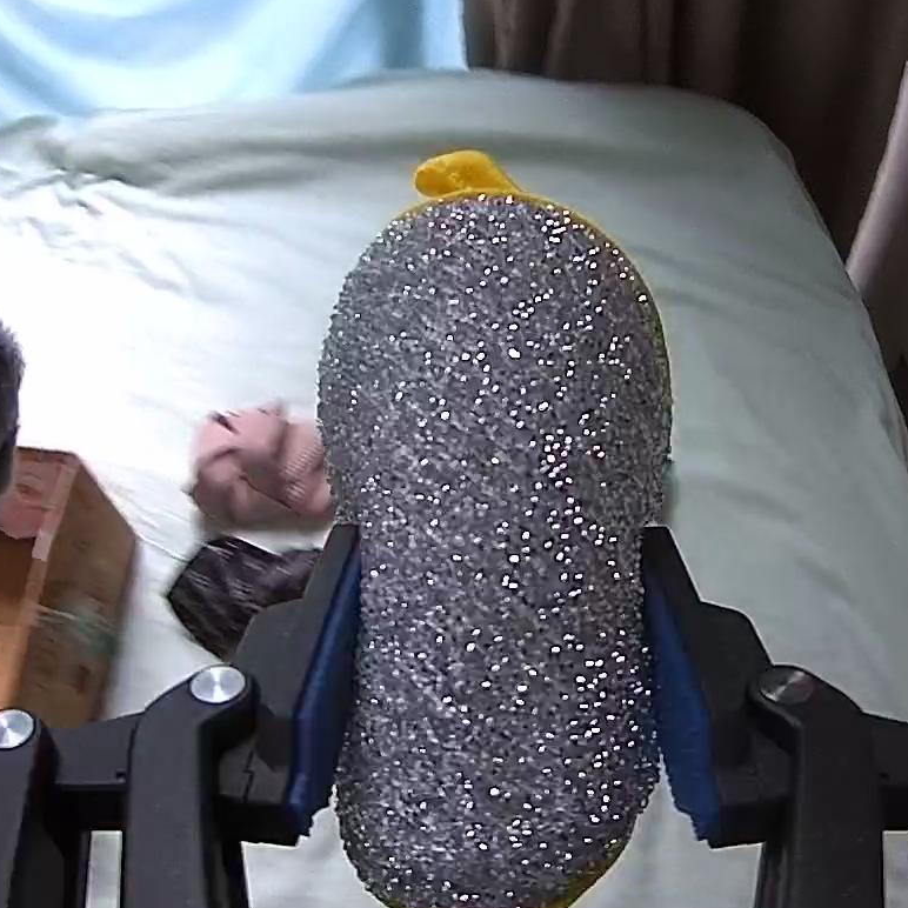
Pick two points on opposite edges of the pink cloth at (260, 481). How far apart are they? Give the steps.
Actual span ~ 7.4 cm
Edges: (259, 409), (262, 526)
Span in the image = sqrt((262 - 259)**2 + (526 - 409)**2) = 117 px
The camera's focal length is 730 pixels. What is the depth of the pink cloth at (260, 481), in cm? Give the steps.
Depth = focal length * actual span / span in the image = 730 * 7.4 / 117 = 46.2 cm
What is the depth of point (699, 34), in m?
0.746
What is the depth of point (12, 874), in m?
0.043
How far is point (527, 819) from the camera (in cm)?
7.6
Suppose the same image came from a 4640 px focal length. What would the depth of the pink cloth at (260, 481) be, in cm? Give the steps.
Depth = focal length * actual span / span in the image = 4640 * 7.4 / 117 = 293.5 cm
